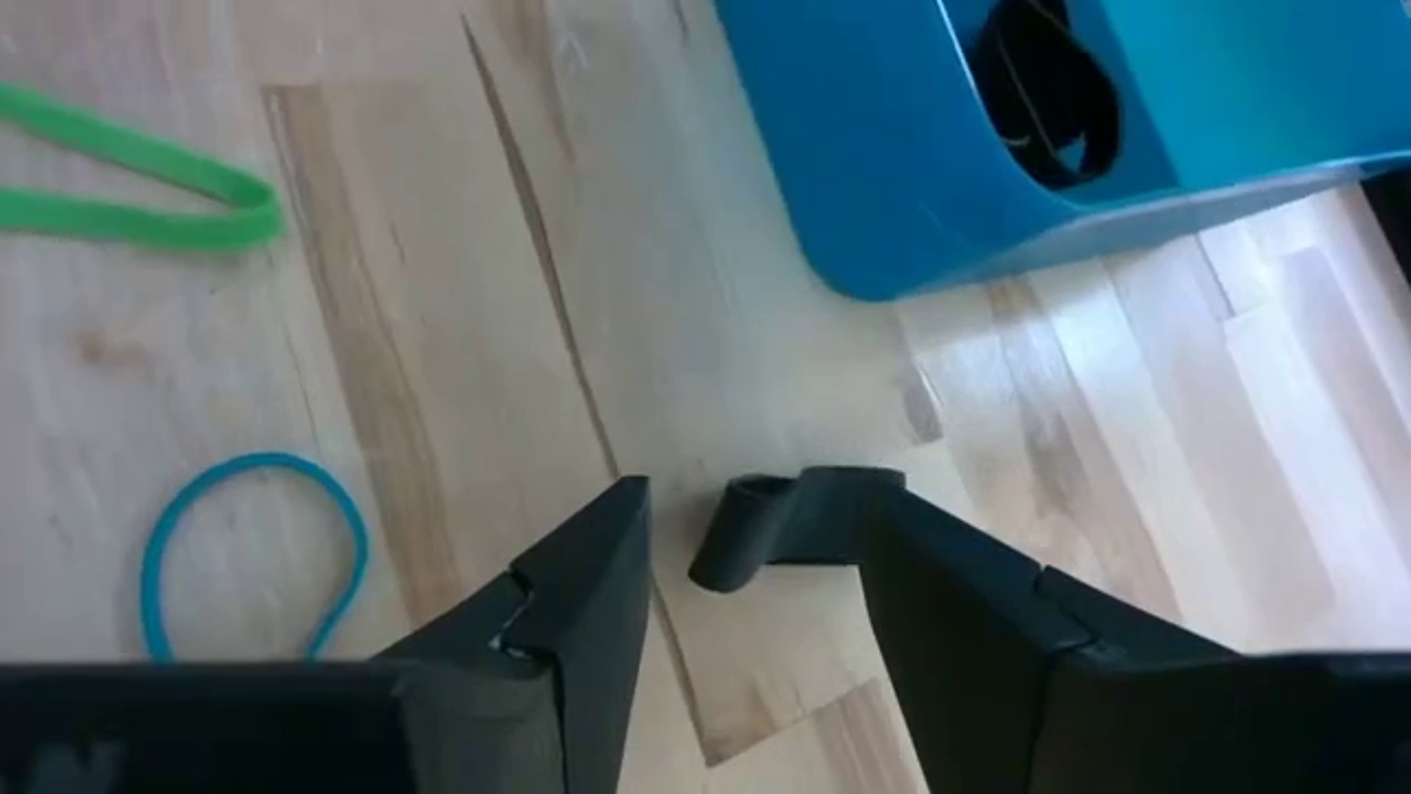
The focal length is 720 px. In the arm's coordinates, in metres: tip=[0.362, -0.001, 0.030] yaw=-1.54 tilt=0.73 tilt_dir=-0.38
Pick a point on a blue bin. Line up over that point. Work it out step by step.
Blue bin: at (1262, 80)
Spot straight below the gripper: (712, 530)
Error right in the image ≈ 0.186 m
Error up in the image ≈ 0.150 m
Image right, in the arm's axes = (cos(yaw), sin(yaw)) = (cos(-1.54), sin(-1.54)) = (0.031, -1.000)
Image up, in the arm's axes = (-sin(yaw), cos(yaw)) = (1.000, 0.031)
Move = error right · image right + error up · image up = 0.186 · (0.031, -1.000) + 0.150 · (1.000, 0.031) = (0.156, -0.181) m
Target = tip + move = (0.362, -0.001) + (0.156, -0.181) = (0.518, -0.182) m
Length of the move = √(0.156² + (-0.181)²) = 0.239 m
Lined up to begin with (within 0.02 m)? 0.239 ≥ 0.02, so no
